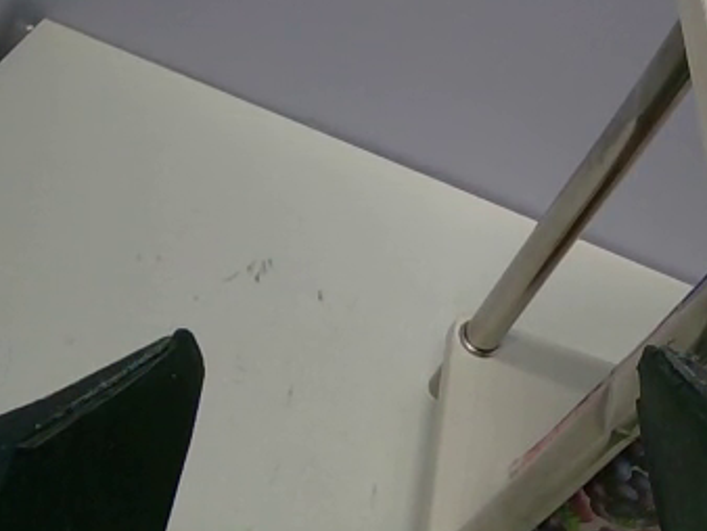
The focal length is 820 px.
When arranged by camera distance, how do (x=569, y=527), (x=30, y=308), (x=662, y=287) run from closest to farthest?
(x=569, y=527) → (x=30, y=308) → (x=662, y=287)

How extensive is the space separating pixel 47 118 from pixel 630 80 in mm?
457

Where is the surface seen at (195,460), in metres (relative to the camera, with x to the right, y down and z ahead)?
(-0.095, 0.119, 0.512)

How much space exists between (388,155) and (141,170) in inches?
8.64

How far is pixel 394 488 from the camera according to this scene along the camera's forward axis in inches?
21.22

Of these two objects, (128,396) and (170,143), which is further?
(170,143)

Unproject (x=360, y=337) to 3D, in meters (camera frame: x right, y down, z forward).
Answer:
(0.007, 0.053, 0.610)

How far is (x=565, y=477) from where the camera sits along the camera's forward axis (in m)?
0.350

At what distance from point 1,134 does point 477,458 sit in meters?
0.418

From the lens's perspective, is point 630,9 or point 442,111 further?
point 442,111

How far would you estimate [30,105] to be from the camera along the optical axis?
65.6 cm

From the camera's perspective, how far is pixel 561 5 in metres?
0.610

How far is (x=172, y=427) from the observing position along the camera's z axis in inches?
5.58

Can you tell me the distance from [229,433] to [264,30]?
1.113ft

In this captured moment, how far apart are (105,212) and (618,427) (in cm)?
42.2

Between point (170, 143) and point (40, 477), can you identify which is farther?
point (170, 143)

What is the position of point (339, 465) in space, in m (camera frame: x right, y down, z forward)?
(-0.008, 0.130, 0.539)

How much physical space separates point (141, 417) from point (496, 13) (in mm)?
565

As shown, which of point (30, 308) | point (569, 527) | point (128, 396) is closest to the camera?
point (128, 396)

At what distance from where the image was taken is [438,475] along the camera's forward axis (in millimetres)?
480

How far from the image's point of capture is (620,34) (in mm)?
615

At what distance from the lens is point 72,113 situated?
2.177 ft

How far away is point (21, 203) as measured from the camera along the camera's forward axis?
597mm
